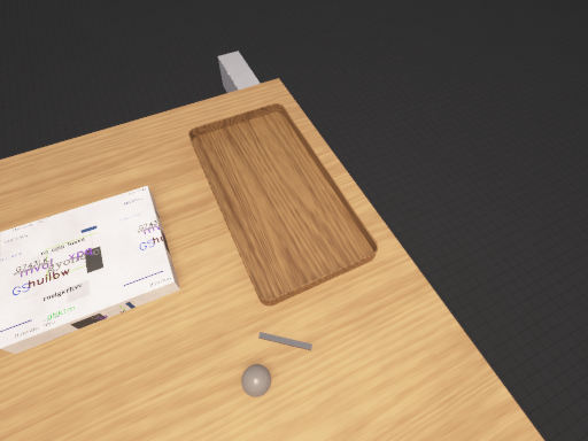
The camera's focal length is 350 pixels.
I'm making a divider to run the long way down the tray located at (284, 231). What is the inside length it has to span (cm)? 39.4 cm
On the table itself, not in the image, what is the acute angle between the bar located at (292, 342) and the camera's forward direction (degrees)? 78 deg
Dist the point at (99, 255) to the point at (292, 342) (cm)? 32.5 cm
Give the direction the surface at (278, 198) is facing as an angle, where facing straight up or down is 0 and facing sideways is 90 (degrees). 0 deg
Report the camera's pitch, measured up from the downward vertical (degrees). 32 deg
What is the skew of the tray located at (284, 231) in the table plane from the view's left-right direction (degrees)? 65 deg
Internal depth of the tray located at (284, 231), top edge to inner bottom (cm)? 2.2 cm
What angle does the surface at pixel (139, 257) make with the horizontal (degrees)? 0 deg
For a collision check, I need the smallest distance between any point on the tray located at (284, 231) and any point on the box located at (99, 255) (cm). 10.1 cm
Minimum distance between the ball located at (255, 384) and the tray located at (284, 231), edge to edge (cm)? 8.7 cm
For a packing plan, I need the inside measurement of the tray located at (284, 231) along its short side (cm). 20.3 cm
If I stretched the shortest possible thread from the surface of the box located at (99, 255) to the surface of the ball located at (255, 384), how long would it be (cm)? 16.4 cm
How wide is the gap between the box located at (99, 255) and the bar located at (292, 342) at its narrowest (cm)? 14.4 cm
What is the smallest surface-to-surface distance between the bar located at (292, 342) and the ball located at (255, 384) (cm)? 3.9 cm
